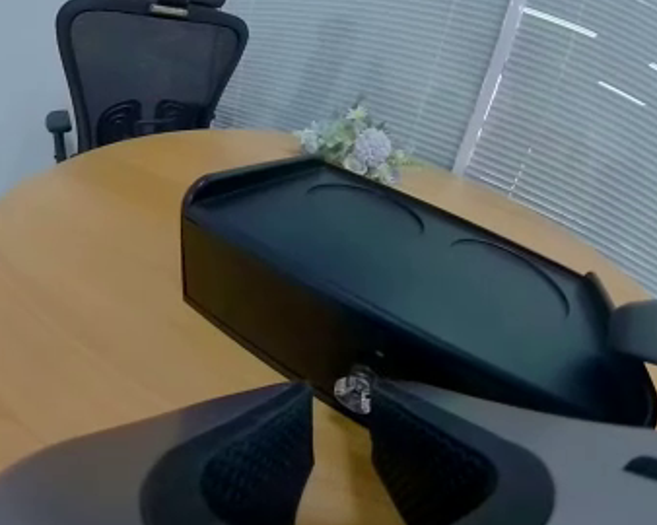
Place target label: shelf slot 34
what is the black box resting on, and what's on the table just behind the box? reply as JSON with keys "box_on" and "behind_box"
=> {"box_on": "wooden table", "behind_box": "flowers"}
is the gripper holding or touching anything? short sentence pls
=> The gripper's fingertips are at the clear knob on the front of the black box, seemingly gripping it.
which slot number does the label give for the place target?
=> slot 34
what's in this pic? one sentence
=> A gripper is at the clear knob on the front of a black box, which sits on a round wooden table with flowers, an office chair and window blinds behind it.
Which sits closer to the camera, the drawer at 273,319 or the office chair at 150,43, in this frame?
=> The drawer
